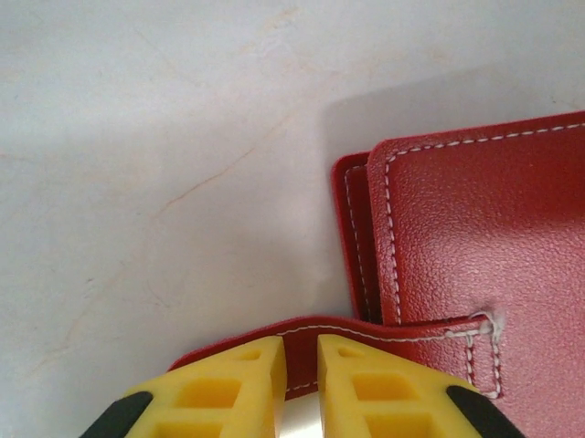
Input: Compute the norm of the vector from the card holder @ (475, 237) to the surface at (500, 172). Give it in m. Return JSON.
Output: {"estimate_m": 0.014}
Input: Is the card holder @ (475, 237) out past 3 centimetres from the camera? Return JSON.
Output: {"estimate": true}
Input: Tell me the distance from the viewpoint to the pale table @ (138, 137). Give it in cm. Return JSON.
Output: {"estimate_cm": 8.0}
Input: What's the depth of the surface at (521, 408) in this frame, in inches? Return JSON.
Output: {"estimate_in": 3.2}
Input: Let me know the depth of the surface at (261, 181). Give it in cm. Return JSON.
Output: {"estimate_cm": 8.7}
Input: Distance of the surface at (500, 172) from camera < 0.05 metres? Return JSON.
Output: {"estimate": false}
